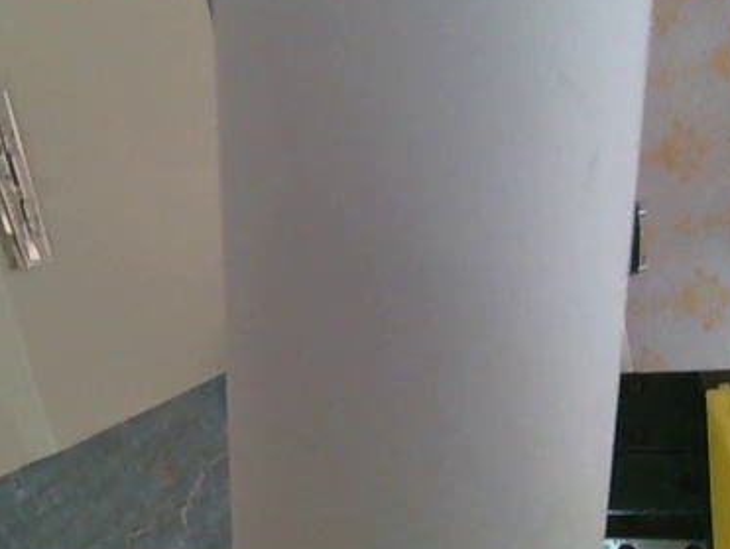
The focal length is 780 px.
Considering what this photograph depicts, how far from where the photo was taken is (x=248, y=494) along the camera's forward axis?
0.057 m

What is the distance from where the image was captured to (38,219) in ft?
1.502

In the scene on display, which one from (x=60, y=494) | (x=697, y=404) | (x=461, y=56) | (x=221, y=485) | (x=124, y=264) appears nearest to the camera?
(x=461, y=56)

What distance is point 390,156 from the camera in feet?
0.164

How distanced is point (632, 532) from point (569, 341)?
20.8 cm

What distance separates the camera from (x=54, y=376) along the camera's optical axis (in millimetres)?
449

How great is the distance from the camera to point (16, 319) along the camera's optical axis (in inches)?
17.13

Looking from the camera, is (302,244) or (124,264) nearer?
(302,244)

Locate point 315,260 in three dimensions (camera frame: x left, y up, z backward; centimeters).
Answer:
(0.3, 0.1, -5.2)

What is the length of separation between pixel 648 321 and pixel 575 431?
2.391 ft

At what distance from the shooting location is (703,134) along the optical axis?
0.705 meters

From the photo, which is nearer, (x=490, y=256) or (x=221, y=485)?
(x=490, y=256)

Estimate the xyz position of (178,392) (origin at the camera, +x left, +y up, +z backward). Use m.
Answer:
(0.126, -0.080, -0.526)

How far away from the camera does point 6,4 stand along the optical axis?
46.4cm

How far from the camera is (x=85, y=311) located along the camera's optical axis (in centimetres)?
47.5

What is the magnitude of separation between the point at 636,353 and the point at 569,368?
0.736 m

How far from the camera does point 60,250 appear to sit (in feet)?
1.530

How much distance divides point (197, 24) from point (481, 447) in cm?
60.0

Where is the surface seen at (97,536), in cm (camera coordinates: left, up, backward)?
(15.8, -15.5, -45.4)

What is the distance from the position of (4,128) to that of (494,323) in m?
0.458

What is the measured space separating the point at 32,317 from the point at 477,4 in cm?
44.3

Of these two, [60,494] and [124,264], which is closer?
[60,494]

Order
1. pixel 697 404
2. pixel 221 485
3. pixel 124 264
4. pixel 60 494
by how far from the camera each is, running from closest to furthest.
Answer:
pixel 697 404 < pixel 60 494 < pixel 124 264 < pixel 221 485
